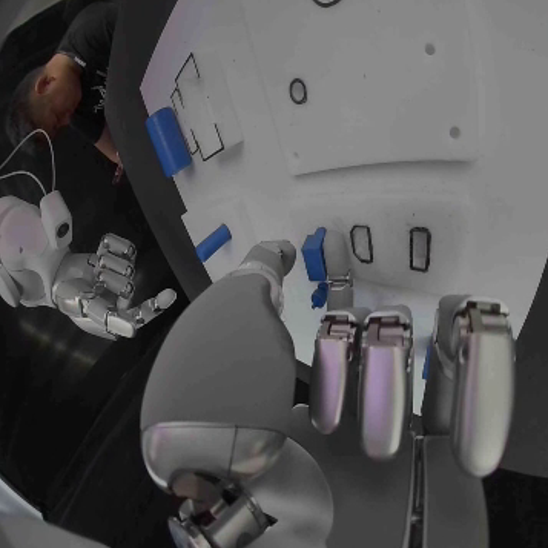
### which of point (255, 103) and point (143, 169) does the camera see from farther away
[A] point (143, 169)
[B] point (255, 103)
A

### which of point (335, 146) and point (352, 241) does the camera see from farther away
[A] point (352, 241)
[B] point (335, 146)
A

### which of point (158, 118) and point (462, 157) does the camera see from farther away
[A] point (462, 157)
[B] point (158, 118)
B

### Distance of point (260, 217) from the lens?
[A] 19.9cm
[B] 36.8cm
A

### Straight-line distance, point (352, 241) to point (143, 169)?
[A] 84.5cm
[B] 160.3cm
[C] 303.8cm
[D] 44.6cm
D

